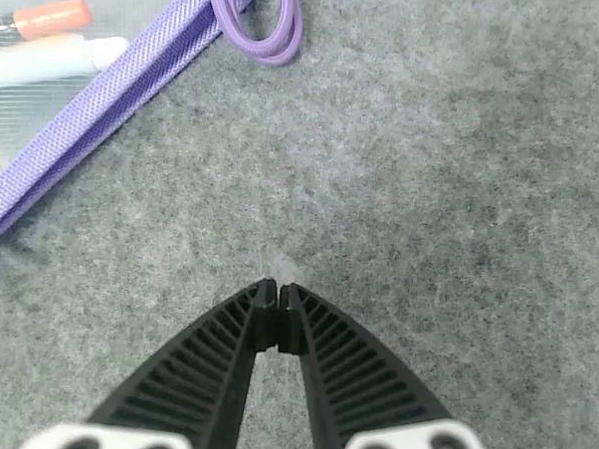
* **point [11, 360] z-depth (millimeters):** 164
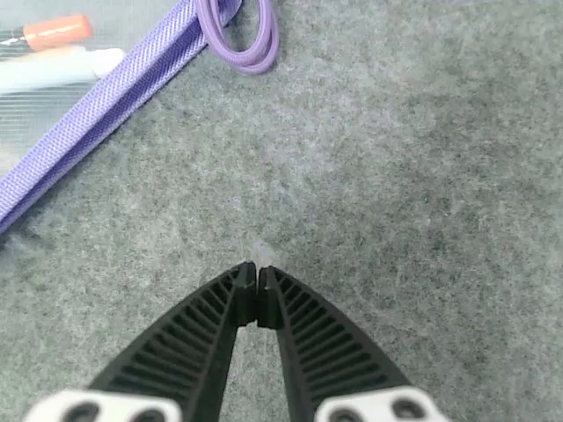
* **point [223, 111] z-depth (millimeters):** 176
